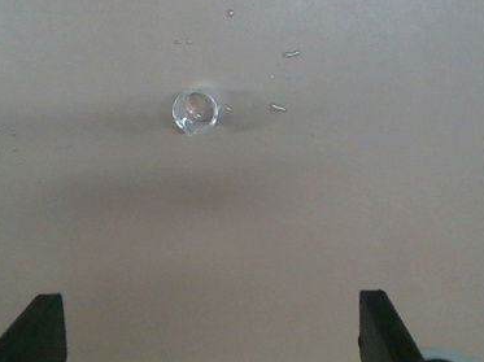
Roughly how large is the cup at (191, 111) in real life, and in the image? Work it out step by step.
Real size: about 6.0 cm
Edge pixels: (172, 117), (219, 105)
Size in pixels = sqrt((219 - 172)^2 + (117 - 105)^2) = 49 px
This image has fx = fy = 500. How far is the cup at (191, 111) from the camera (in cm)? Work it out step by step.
Depth = focal length * real size / size in pixels = 500 * 6.0 / 49 = 61.2 cm
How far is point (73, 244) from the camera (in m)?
0.659
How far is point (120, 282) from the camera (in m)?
0.664
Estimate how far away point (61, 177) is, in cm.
64.5
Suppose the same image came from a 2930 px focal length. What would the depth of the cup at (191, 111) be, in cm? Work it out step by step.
Depth = focal length * real size / size in pixels = 2930 * 6.0 / 49 = 358.8 cm
